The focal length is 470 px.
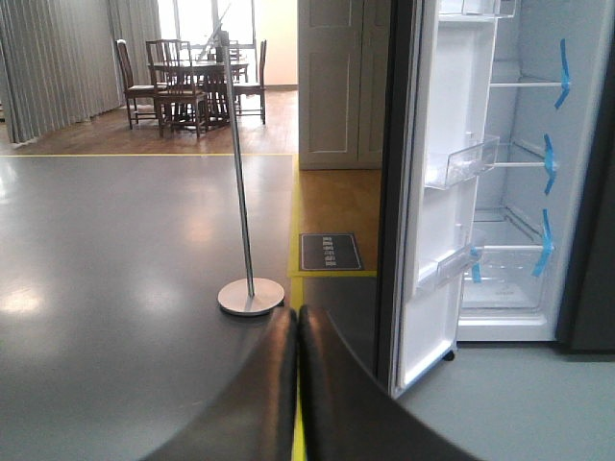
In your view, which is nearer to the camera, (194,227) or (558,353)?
(558,353)

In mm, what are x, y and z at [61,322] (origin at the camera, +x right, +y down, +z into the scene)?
(-920, 444, 1875)

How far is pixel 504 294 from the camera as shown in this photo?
5.373ft

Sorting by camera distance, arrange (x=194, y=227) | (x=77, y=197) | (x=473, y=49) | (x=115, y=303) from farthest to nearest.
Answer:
1. (x=77, y=197)
2. (x=194, y=227)
3. (x=115, y=303)
4. (x=473, y=49)

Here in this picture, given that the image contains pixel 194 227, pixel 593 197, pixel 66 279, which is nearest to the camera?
pixel 593 197

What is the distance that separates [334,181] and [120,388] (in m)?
2.447

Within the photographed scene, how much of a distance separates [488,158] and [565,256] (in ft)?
1.798

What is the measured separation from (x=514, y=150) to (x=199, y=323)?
1.383 metres

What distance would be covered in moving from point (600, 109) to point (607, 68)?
4.51 inches

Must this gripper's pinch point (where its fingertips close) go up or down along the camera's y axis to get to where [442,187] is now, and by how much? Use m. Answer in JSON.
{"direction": "up", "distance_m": 0.080}

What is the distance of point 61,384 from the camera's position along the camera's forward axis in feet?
5.007

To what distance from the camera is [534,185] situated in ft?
5.547

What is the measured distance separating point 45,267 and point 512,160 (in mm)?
2178

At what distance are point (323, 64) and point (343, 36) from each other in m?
0.259

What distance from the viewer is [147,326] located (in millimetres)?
1824

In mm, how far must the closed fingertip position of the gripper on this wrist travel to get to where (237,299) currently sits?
1868

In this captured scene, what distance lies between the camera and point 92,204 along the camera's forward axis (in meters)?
3.257

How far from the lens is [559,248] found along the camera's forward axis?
1554mm

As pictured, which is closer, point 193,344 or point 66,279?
point 193,344

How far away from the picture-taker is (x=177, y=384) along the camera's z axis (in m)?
1.507

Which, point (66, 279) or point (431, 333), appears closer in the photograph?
point (431, 333)

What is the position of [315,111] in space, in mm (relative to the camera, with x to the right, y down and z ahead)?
(162, -798, 3888)

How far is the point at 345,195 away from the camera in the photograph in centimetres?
333.4

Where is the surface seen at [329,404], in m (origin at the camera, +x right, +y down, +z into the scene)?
(0.005, 0.030, 0.074)

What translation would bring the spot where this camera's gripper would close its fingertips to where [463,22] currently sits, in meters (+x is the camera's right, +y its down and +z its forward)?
(0.392, -0.467, 0.998)

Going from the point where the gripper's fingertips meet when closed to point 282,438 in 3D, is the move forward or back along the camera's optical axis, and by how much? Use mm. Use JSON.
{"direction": "back", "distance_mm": 55}

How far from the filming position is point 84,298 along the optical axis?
2.047m
